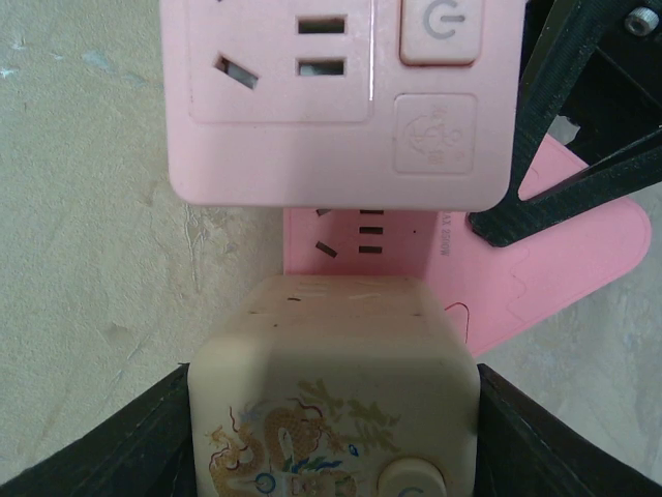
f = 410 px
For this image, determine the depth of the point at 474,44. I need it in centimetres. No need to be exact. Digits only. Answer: 7
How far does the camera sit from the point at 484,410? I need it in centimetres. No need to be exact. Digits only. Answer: 8
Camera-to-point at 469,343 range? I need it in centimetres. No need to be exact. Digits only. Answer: 14
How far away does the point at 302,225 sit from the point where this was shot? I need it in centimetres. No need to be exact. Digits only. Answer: 13
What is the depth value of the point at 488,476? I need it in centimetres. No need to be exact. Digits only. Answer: 8
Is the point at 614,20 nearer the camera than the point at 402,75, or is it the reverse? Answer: point at 402,75
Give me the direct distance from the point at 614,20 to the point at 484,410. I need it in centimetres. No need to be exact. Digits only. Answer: 10
